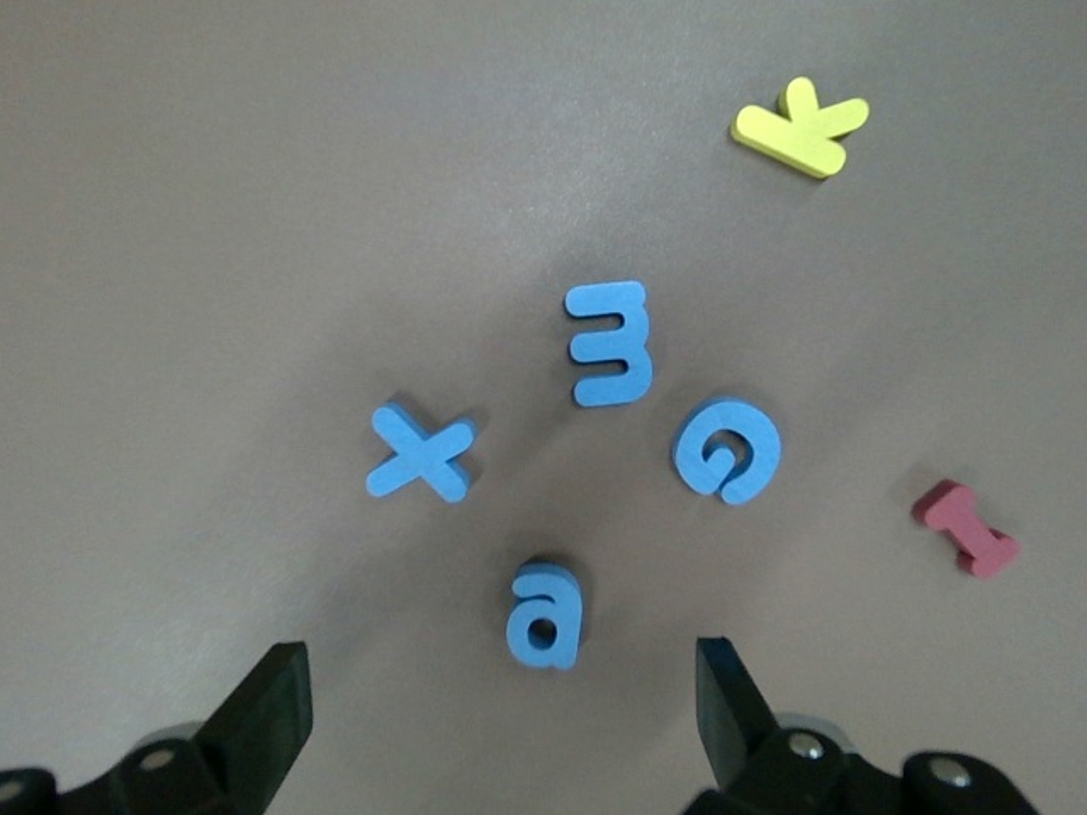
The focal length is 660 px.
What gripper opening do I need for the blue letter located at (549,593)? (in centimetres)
Somewhere near 2.2 centimetres.
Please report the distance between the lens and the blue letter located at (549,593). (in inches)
The camera is 8.3 inches from the blue letter located at (549,593).
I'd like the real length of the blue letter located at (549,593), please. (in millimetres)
Estimated 36 millimetres.
